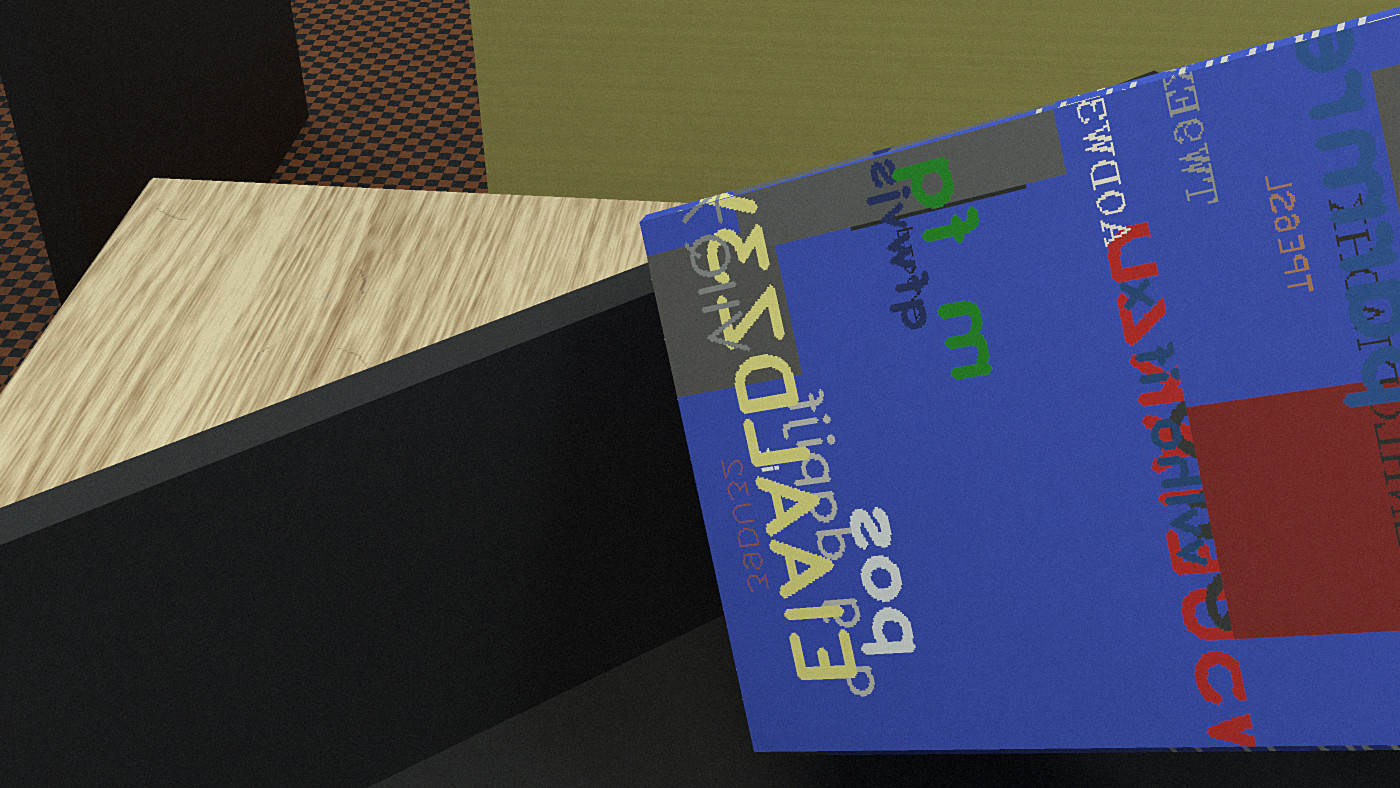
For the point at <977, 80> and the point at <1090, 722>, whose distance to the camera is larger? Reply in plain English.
Comparing how far the point at <977, 80> and the point at <1090, 722> are from the camera, the farther is the point at <977, 80>.
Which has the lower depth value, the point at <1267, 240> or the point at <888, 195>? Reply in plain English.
Comparing the point at <1267, 240> and the point at <888, 195>, the smaller distance from the camera belongs to the point at <1267, 240>.
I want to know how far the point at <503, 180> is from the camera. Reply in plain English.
The distance between the lens and the point at <503, 180> is 34 inches.
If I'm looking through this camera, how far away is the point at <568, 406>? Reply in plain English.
Along the camera's viewing axis, the point at <568, 406> is 11 inches out.
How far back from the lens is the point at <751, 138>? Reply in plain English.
Relative to the camera, the point at <751, 138> sits at a depth of 33 inches.
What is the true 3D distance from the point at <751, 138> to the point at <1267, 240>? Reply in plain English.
In the real scene, the point at <751, 138> and the point at <1267, 240> are separated by 25 inches, point to point.
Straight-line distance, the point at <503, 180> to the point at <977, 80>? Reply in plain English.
In the real scene, the point at <503, 180> and the point at <977, 80> are separated by 9 inches, point to point.
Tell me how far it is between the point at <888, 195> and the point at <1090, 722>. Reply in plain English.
A string stretched from the point at <888, 195> to the point at <1090, 722> would measure 3 inches.
